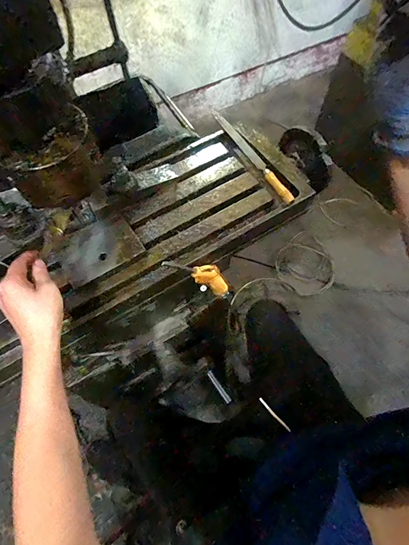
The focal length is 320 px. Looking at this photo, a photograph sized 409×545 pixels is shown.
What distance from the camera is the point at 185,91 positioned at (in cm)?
180.2

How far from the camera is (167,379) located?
64.4 centimetres

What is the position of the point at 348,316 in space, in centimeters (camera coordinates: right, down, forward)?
(65.4, 20.3, 145.2)

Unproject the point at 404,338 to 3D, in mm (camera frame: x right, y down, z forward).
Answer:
(850, 282, 1366)

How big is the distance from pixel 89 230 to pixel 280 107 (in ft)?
6.636

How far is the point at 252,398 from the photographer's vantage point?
643mm

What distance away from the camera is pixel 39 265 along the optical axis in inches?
15.91

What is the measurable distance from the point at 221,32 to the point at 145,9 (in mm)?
443

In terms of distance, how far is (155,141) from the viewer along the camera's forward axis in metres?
0.639

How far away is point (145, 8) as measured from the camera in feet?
4.612

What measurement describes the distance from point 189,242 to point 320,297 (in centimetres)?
109.1

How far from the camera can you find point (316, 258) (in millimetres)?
1522

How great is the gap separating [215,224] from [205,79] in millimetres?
1613

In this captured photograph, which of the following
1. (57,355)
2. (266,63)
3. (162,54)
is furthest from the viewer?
(266,63)

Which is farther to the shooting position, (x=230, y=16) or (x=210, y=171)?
(x=230, y=16)

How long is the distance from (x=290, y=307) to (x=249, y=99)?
144.0cm

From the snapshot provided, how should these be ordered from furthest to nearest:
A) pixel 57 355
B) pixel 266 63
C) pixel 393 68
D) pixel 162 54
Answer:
pixel 266 63, pixel 162 54, pixel 57 355, pixel 393 68

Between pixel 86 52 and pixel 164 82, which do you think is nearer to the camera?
pixel 86 52

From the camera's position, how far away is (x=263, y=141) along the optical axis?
66.6cm

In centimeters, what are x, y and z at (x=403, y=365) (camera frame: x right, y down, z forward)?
(83.2, 38.8, 133.9)

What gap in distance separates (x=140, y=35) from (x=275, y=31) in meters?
0.825

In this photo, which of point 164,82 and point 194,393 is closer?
point 194,393

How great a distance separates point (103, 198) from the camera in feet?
1.766
